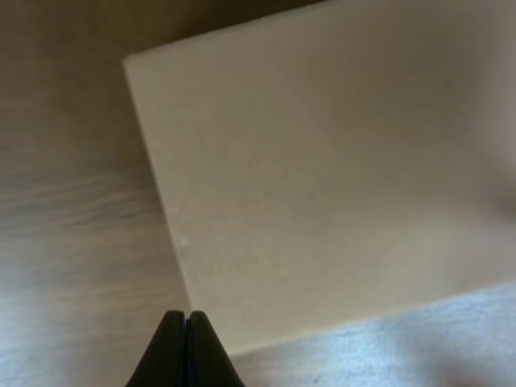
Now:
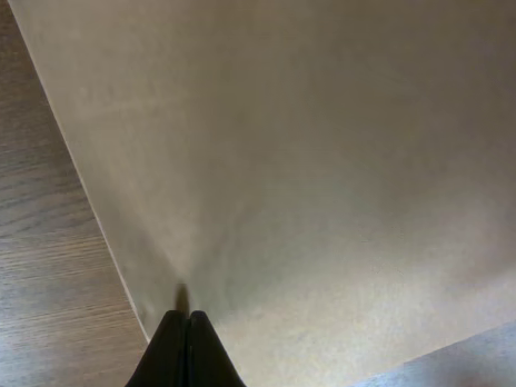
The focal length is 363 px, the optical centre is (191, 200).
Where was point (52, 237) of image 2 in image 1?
[107, 226]
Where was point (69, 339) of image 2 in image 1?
[113, 311]
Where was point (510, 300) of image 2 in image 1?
[490, 302]
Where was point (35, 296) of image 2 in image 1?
[90, 273]
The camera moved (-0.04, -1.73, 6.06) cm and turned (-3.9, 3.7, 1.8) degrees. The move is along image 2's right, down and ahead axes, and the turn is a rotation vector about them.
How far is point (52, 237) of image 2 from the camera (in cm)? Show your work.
In image 1: (107, 226)
Lens distortion: small
Corrected for the turn = (107, 226) rotated by (3.9, -3.7, -1.8) degrees = (83, 205)
Shift in y = 205 - 237 = -32 px
Pixels from centre = 205 - 200 = 5 px
Depth = (focal length · move down - pixels from centre · move ahead) / shift = (363 · (-1.73) - 5 · 6.06) / (-32) = (-627.99 - 30.3) / (-32) = -658.29 / (-32) = 20.6 cm
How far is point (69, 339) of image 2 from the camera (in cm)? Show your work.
In image 1: (113, 311)
Lens distortion: small
Corrected for the turn = (113, 311) rotated by (3.9, -3.7, -1.8) degrees = (93, 289)
Shift in y = 289 - 339 = -50 px
Pixels from centre = 289 - 200 = 89 px
Depth = (focal length · move down - pixels from centre · move ahead) / shift = (363 · (-1.73) - 89 · 6.06) / (-50) = (-627.99 - 539.34) / (-50) = -1167.33 / (-50) = 23.3 cm
